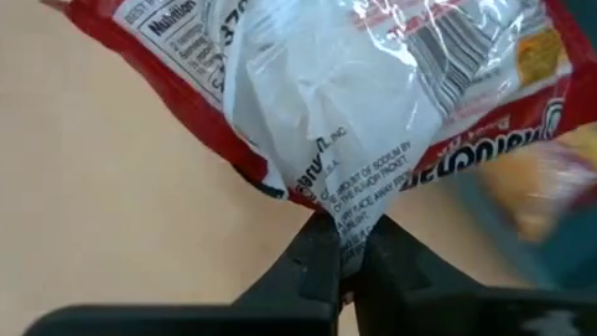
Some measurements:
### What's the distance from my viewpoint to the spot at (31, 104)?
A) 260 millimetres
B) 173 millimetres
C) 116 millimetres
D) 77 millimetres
A)

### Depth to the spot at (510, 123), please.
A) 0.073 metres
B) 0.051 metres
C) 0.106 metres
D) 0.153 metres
C)

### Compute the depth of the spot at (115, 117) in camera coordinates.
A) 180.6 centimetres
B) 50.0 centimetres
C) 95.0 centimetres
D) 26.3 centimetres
D)

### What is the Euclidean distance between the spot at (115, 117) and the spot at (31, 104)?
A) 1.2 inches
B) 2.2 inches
B)

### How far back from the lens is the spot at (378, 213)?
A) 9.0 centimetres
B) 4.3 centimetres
A)

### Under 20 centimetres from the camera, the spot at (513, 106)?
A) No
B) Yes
B)

